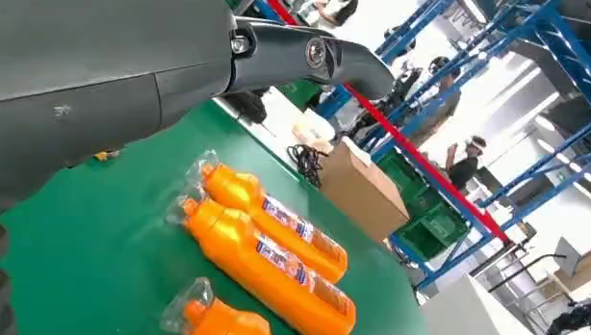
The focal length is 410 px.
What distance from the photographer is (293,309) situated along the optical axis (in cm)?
47.5

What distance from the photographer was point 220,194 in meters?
0.544

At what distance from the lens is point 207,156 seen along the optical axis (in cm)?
56.4

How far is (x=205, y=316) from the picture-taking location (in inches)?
14.06

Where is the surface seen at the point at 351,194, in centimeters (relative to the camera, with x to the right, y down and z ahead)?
(13.0, 6.4, 95.5)

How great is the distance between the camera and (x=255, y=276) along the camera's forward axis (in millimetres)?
463

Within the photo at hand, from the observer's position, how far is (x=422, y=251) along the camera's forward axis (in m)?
2.884

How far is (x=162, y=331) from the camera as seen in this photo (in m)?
0.367

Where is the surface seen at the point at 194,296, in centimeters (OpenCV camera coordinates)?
(-9.0, 11.6, 36.2)

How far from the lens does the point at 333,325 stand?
19.04 inches

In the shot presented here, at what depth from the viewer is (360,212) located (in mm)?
965

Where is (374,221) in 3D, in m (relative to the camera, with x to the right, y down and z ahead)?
(0.187, 0.129, 0.973)
